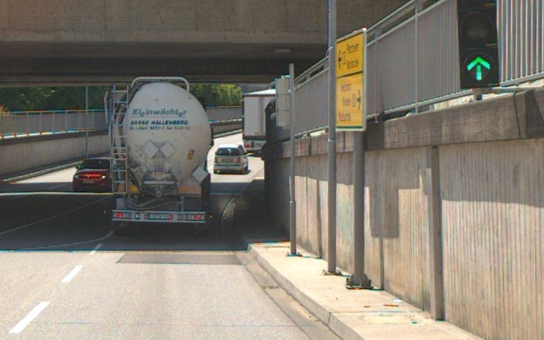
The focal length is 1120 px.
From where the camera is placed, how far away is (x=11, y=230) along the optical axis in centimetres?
3117

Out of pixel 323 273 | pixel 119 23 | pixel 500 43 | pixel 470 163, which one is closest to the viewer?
pixel 500 43

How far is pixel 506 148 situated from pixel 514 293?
1.19 m

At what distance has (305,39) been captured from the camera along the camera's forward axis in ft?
102

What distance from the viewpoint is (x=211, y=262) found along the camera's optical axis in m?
22.1

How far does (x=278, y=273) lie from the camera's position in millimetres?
18848

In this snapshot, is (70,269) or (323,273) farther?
(70,269)

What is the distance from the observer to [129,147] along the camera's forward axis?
26.4m

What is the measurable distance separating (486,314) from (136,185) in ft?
56.3

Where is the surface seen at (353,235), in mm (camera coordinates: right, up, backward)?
(1278, -978, -17784)

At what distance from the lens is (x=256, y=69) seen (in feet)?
137

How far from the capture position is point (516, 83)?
31.0 ft

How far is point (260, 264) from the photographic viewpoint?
71.5 feet

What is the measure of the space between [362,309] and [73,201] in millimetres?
32201

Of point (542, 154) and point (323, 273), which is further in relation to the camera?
point (323, 273)

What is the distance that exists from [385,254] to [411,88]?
8.44ft

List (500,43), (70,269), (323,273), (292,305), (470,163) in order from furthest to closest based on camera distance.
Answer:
(70,269) > (323,273) > (292,305) > (470,163) > (500,43)

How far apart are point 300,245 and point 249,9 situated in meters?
8.73

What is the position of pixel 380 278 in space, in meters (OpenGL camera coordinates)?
(1.52, -1.46, -15.96)

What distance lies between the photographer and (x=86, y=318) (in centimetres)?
1317

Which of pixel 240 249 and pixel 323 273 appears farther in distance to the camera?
pixel 240 249

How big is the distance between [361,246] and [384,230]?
0.49 metres

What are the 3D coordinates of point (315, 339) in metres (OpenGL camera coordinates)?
(0.45, -1.69, -11.71)
